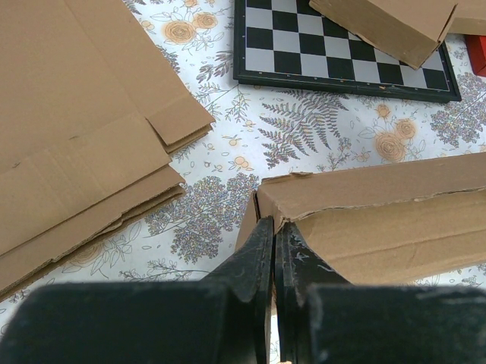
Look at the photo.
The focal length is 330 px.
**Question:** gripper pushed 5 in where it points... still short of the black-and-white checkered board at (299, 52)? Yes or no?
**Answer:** yes

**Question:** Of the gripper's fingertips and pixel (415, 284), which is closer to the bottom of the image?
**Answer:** Pixel (415, 284) is nearer the bottom of the image than the gripper's fingertips.

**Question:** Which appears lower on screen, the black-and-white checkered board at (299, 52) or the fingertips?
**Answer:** The fingertips are lower in the image.

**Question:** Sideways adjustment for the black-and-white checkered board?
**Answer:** Measured sideways from the fingers, the position of the black-and-white checkered board is 0.9 in right.

